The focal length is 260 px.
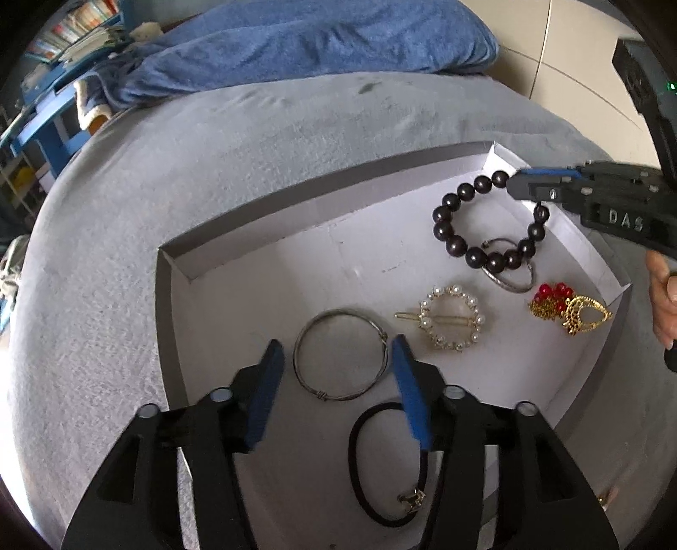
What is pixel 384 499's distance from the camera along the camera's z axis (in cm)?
8.6

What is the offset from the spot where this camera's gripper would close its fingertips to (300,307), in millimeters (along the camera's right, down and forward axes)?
(-21, -19, 13)

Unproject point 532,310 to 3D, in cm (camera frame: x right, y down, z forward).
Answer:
(12.7, 2.0, 13.6)

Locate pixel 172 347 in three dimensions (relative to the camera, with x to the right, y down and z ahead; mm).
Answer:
(-78, 32, 102)

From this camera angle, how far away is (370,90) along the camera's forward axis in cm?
38.6

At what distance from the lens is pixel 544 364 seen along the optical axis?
0.117 meters

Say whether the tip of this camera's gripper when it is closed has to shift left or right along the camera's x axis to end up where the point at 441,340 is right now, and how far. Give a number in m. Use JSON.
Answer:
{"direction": "right", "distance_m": 0.053}

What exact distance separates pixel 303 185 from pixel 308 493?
16.6 cm

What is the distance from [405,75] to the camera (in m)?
0.517

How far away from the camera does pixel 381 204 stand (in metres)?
0.189

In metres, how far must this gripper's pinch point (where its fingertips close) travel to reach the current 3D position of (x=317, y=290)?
0.037

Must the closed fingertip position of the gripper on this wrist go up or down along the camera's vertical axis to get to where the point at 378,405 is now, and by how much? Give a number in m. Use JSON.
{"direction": "down", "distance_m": 0.025}

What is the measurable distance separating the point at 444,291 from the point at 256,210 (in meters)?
0.120

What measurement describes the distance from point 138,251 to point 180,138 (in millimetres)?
237

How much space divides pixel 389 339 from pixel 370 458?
6.2 centimetres

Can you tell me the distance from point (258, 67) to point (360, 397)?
784 millimetres

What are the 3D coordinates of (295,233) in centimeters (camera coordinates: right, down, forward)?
(-2.9, -3.1, 17.2)

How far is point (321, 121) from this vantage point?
0.291m

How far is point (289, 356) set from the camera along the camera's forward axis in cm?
12.8

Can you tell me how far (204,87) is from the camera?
19.61 inches

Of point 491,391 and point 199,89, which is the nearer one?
point 491,391

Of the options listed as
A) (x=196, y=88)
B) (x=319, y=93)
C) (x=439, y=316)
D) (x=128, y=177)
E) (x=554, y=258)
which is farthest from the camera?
(x=196, y=88)

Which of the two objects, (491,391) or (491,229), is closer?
(491,391)

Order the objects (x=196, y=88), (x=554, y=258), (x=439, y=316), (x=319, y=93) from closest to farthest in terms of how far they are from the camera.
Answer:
(x=439, y=316) < (x=554, y=258) < (x=319, y=93) < (x=196, y=88)

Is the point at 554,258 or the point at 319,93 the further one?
the point at 319,93

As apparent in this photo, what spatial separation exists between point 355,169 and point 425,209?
6.4 cm

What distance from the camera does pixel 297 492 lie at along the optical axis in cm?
8.7
